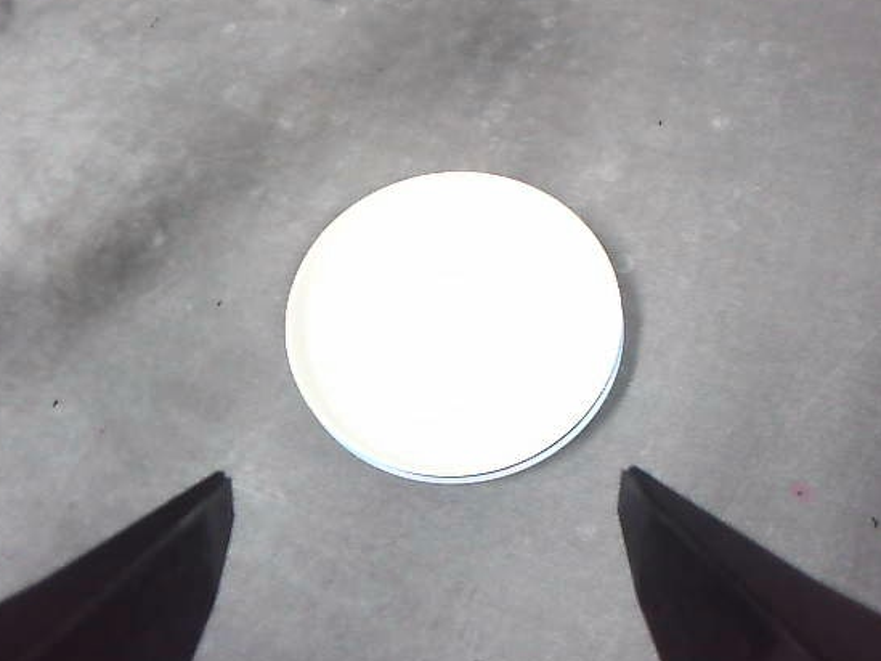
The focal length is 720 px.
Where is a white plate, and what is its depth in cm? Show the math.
Location: (453, 334)
Edges: (286, 327), (621, 327)
Size in the image = 621 - 286 = 335 px
Physical size ≈ 20.8 cm
Distance = focal length · physical size / size in the image = 720 · 20.8 / 335 = 44.7 cm
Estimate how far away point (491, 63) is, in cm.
58.2
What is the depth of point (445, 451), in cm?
41.7
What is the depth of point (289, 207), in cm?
53.3
